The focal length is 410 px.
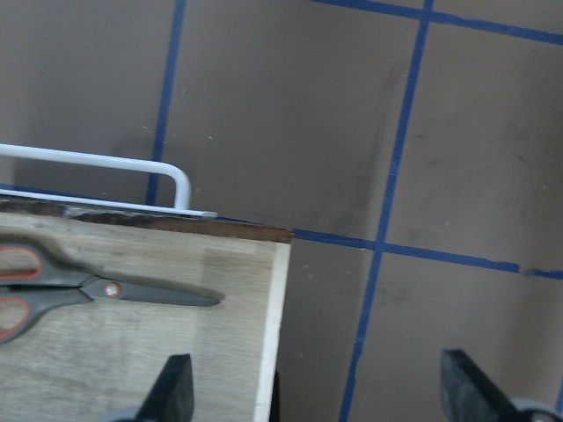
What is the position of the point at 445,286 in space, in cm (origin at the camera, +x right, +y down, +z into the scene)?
(17.5, 7.9, 43.8)

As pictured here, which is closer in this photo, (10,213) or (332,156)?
(10,213)

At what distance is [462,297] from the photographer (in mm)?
440

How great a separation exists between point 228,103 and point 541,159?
0.330m

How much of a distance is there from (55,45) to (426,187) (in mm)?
403

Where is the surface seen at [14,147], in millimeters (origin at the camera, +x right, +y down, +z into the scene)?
(-182, -45, 277)

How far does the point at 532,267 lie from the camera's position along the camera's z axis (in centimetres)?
43.7

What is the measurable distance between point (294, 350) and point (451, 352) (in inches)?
12.71

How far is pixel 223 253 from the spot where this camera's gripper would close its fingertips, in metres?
0.169

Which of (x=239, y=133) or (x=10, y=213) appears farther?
(x=239, y=133)

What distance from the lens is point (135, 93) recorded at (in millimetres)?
413

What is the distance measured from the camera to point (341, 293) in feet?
1.436

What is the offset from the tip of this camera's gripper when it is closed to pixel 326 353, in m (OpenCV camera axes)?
(0.036, 0.096, 0.284)

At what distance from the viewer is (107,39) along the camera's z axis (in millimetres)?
407

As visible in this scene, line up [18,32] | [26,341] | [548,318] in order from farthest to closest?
[548,318], [18,32], [26,341]

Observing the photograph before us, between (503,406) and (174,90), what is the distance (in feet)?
1.276

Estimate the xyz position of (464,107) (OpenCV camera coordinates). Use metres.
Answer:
(0.187, -0.108, 0.418)

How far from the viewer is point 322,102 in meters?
0.415

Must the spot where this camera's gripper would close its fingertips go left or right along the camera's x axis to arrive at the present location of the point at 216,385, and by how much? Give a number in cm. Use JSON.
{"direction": "left", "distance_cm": 6.3}

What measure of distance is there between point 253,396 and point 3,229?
0.232m

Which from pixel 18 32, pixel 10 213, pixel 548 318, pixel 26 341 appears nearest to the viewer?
pixel 10 213

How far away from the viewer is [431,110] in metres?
0.418

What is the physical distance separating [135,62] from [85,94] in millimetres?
60

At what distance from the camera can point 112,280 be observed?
0.310 metres

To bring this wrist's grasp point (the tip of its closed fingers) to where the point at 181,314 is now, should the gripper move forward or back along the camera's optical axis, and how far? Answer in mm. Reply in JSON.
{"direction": "forward", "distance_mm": 156}

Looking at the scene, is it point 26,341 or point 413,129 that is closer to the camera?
point 26,341

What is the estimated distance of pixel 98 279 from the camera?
0.310m
